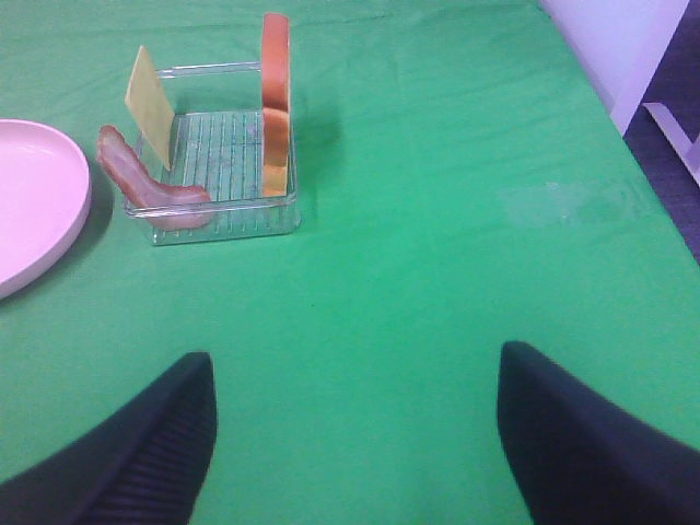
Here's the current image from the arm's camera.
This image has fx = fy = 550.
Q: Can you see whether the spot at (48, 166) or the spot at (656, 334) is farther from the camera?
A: spot at (48, 166)
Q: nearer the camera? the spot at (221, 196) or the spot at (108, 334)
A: spot at (108, 334)
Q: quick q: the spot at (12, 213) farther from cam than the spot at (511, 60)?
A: No.
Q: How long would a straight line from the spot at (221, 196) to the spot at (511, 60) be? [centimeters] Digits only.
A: 35.5
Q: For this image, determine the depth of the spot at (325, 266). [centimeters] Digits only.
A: 43.7
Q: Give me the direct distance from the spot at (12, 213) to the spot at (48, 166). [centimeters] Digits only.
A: 6.4
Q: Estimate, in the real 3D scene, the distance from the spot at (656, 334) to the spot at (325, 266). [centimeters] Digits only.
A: 24.7
